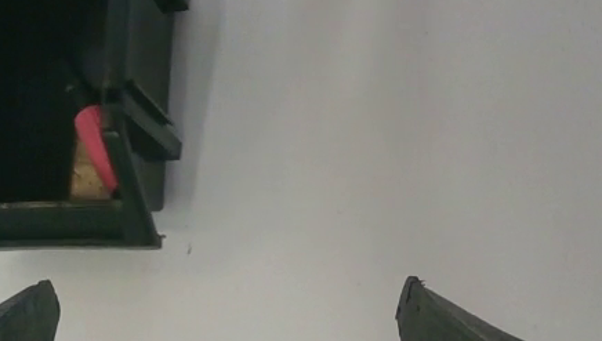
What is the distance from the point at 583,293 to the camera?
0.874 feet

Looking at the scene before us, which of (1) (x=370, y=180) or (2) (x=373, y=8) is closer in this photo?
(1) (x=370, y=180)

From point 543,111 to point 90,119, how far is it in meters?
0.217

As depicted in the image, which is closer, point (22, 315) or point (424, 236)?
point (22, 315)

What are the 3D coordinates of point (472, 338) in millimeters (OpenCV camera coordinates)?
(30, 30, 107)

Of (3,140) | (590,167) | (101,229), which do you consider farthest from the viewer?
(3,140)

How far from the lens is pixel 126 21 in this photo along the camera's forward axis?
0.249m

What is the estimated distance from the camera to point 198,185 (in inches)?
12.09

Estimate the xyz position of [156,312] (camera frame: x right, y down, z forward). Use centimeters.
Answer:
(-7.3, 7.2, 29.1)

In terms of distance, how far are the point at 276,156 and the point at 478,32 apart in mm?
115

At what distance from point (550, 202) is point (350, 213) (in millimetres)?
89

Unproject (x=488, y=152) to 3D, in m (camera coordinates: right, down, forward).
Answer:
(0.086, -0.007, 0.291)

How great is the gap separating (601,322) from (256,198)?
163mm

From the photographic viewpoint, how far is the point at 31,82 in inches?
12.90

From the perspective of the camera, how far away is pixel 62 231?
0.265m

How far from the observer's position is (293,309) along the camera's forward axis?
0.924 ft

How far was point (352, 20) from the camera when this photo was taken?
321mm

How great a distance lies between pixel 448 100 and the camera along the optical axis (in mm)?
301

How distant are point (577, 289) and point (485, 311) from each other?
0.129 feet

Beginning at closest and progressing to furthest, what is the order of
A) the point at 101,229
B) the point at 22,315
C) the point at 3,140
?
1. the point at 22,315
2. the point at 101,229
3. the point at 3,140

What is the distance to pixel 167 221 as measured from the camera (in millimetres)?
304

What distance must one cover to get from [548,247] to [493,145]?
53 mm

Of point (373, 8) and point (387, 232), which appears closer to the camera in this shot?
point (387, 232)
